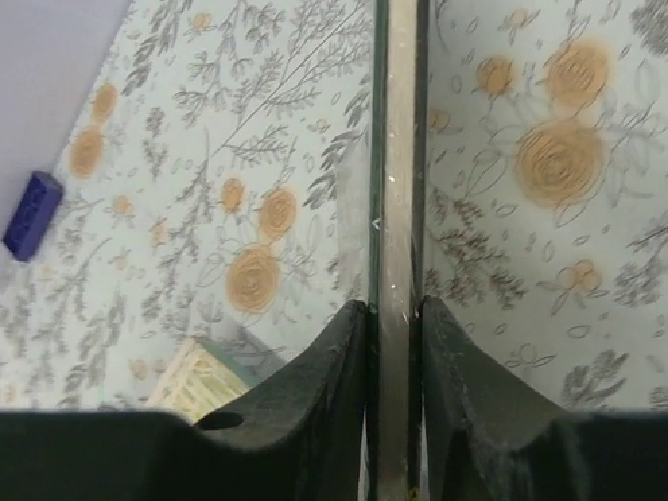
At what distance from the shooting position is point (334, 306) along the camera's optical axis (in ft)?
1.010

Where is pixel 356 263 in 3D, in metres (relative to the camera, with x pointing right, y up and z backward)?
(0.012, -0.007, -0.304)

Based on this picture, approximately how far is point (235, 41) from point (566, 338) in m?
0.278

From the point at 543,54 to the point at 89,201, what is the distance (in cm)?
33.8

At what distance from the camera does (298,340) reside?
1.044 ft

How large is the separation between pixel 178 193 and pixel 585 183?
0.258 metres

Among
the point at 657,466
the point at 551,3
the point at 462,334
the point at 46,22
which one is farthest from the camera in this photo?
the point at 46,22

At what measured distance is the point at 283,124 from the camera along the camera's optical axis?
1.143 ft

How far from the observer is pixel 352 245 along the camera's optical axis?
30.7 centimetres

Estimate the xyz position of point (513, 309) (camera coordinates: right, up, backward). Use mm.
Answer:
(80, -26, -252)

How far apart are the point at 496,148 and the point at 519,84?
1.27 inches

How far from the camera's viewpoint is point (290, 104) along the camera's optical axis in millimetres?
347

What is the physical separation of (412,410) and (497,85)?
0.186 metres

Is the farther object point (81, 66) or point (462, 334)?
point (81, 66)

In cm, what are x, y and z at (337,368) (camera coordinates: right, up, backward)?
(0.1, -1.9, -9.7)

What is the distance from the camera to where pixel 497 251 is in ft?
0.855

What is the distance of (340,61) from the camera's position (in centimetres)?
33.0

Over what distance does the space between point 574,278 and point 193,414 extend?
188 millimetres

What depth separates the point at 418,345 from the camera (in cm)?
14.0

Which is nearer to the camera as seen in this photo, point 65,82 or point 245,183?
point 245,183

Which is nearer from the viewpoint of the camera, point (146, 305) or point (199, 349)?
point (199, 349)

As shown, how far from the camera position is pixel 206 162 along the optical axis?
1.251 ft

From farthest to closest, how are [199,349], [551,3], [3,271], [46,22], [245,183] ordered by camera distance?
[3,271], [46,22], [245,183], [199,349], [551,3]
